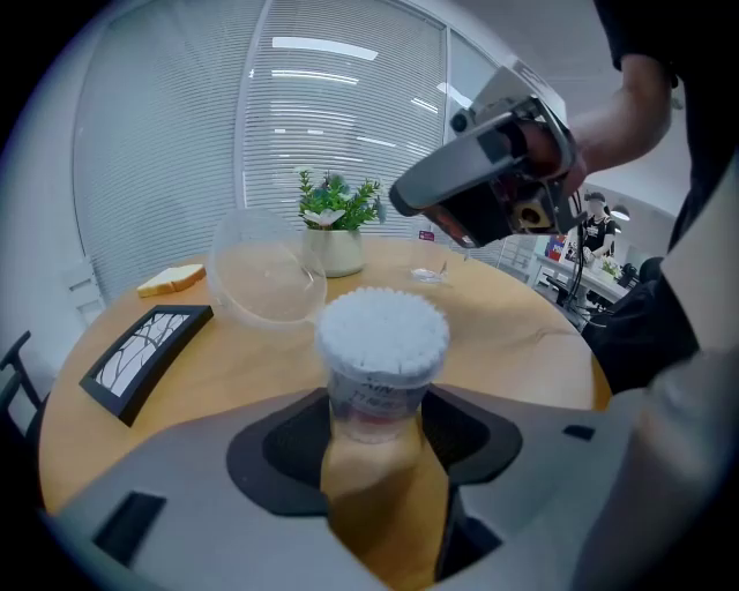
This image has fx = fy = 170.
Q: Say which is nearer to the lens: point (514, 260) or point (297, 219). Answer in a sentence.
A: For point (514, 260) versus point (297, 219), closer to the camera is point (297, 219).
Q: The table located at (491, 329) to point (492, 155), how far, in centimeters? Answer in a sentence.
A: Point (492, 155) lies at a distance from the table located at (491, 329) of about 18.6 centimeters.
